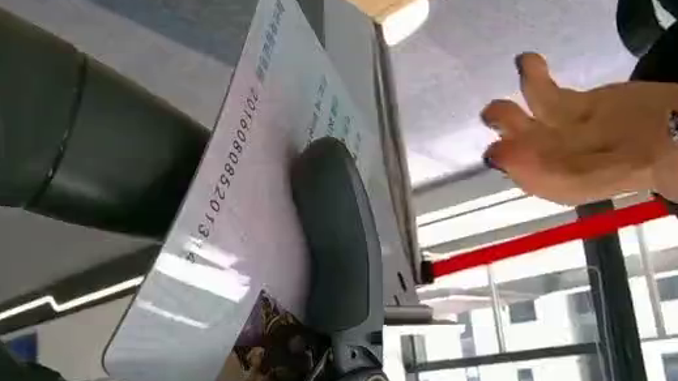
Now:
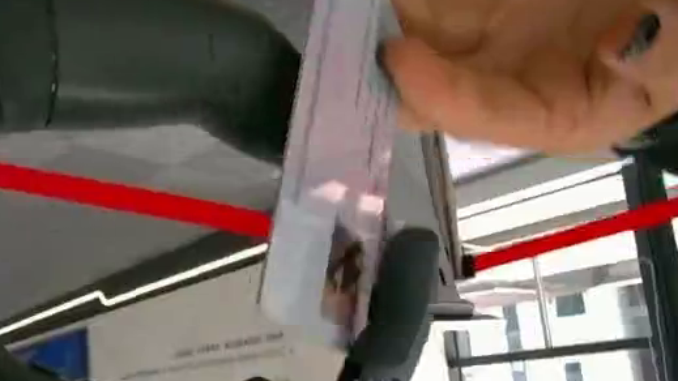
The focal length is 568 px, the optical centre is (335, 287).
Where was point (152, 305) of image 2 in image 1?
[101, 311]
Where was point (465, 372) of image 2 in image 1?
[422, 378]
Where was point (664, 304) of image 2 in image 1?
[610, 311]
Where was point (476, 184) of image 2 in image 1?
[432, 193]
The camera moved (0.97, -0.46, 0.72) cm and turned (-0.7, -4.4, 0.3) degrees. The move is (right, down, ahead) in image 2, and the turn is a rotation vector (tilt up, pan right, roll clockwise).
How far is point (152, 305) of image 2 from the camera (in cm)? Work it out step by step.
In image 1: (101, 311)
Lens distortion: small
Corrected for the turn = (101, 311) rotated by (0.7, 4.4, -0.3) degrees = (151, 305)
Disparity in x = 151 - 152 = -1 px, too small to triangulate
Depth ≈ 481.3 cm
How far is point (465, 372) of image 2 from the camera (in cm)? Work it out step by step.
In image 1: (422, 378)
Lens distortion: small
Corrected for the turn = (422, 378) rotated by (0.7, 4.4, -0.3) degrees = (468, 372)
Disparity in x = 468 - 465 = 3 px, too small to triangulate
Depth ≈ 416.6 cm
